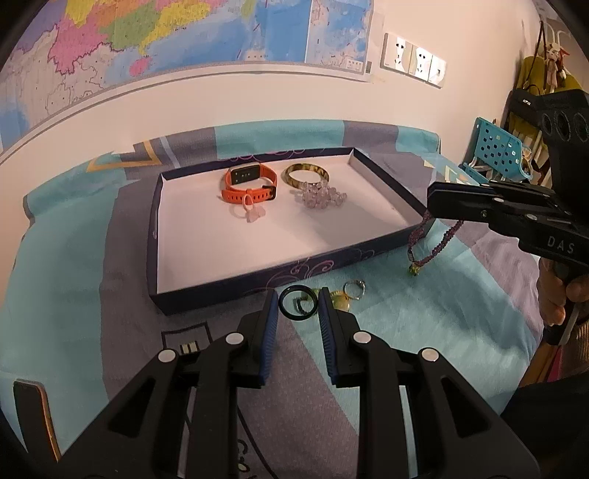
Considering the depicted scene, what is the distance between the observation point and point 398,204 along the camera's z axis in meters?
0.29

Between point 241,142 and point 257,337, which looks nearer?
point 257,337

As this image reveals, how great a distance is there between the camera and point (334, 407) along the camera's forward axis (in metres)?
0.12

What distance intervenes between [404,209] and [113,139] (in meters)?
0.47

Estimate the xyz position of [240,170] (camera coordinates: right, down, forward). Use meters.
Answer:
(-0.072, -0.086, 0.275)

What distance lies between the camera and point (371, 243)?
0.20m

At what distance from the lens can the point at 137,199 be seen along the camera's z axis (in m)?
0.25

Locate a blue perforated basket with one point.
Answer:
(493, 147)

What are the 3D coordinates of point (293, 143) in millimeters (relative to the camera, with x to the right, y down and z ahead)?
(-7, -176, 397)

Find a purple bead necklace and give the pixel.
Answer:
[420,247]

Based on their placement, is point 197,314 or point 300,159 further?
point 300,159

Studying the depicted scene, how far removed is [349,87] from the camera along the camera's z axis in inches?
14.93

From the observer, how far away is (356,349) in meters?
0.07

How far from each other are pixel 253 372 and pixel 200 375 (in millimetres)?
18

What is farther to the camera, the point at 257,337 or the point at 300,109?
the point at 300,109

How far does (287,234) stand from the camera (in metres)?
0.23

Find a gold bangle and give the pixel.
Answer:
(307, 175)

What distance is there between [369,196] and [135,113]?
0.39 meters

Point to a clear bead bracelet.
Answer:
[324, 197]

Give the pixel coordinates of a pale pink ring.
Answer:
(248, 206)

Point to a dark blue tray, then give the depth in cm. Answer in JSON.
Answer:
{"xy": [258, 284], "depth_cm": 17.2}

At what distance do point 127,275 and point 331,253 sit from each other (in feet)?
0.63

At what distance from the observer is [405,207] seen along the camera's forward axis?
0.27 meters
